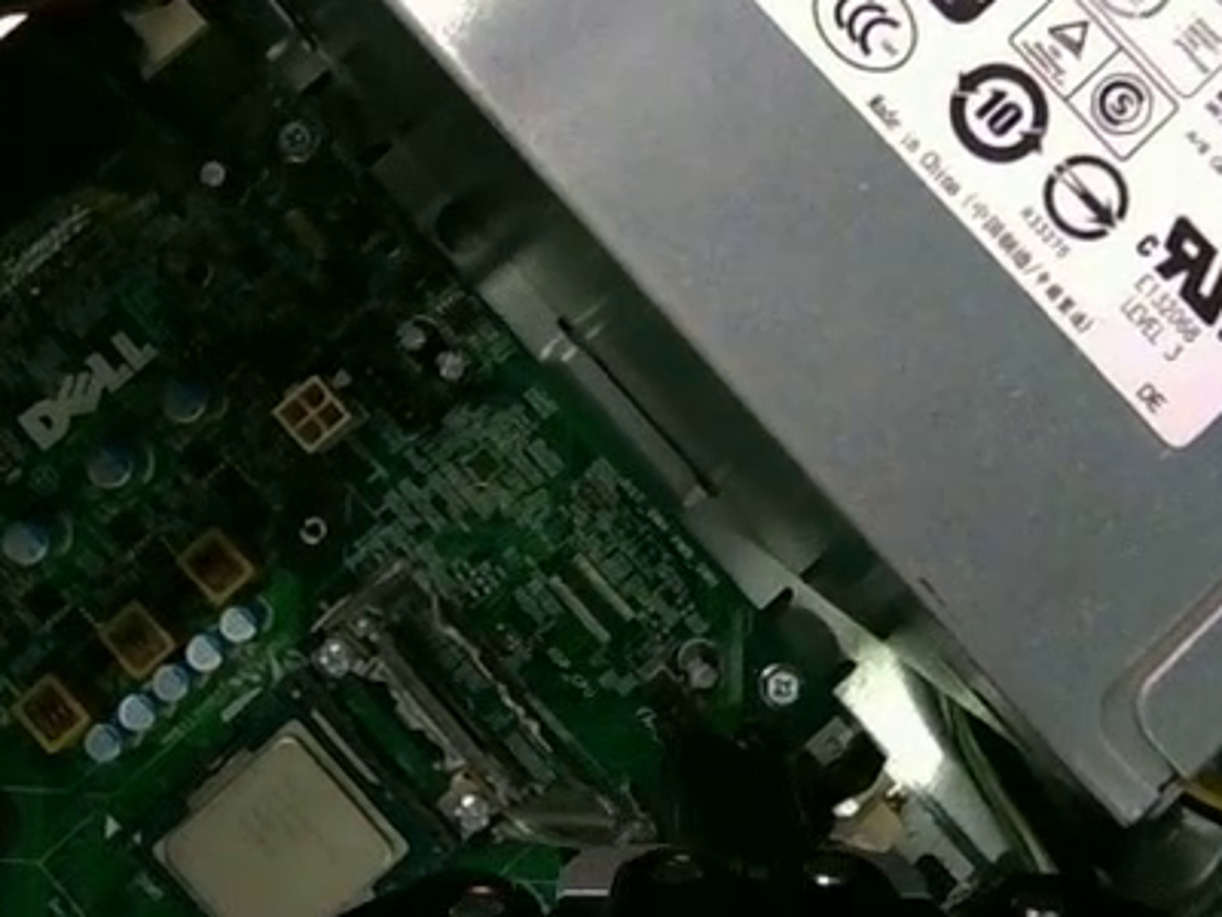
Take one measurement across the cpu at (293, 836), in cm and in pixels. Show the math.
True size: about 3.3 cm
Edge pixels: (206, 914), (352, 784)
Apparent size = sqrt((352 - 206)^2 + (914 - 784)^2) = 195 px
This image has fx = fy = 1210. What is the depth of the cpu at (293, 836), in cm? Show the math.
Depth = focal length * true size / apparent size = 1210 * 3.3 / 195 = 20.5 cm
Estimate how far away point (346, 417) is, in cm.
20.7
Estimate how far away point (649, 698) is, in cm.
21.7
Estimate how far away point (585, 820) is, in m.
0.211
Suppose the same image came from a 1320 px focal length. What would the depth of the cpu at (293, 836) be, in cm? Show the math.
Depth = focal length * true size / apparent size = 1320 * 3.3 / 195 = 22.3 cm
